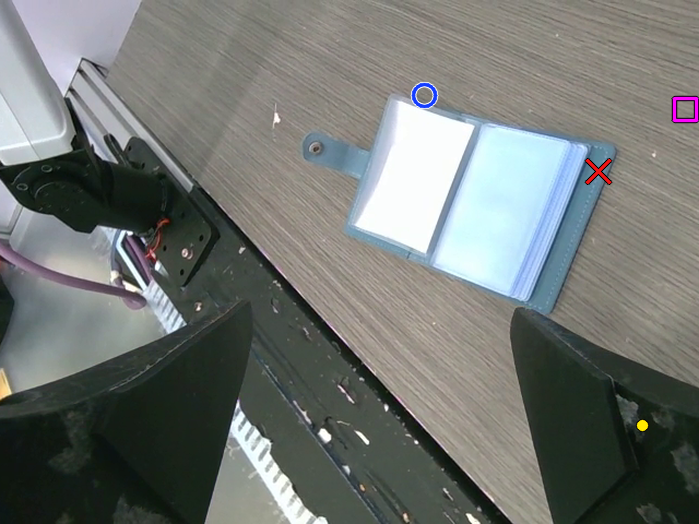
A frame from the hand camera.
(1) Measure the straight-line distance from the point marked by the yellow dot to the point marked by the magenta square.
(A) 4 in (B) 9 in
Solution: (B)
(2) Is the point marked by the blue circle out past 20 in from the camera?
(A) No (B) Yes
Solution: (A)
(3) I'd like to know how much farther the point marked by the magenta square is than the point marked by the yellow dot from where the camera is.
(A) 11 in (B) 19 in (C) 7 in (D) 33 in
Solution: (C)
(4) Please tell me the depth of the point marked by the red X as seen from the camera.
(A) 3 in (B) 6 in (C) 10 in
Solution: (C)
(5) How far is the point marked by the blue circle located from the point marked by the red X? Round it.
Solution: 5 in
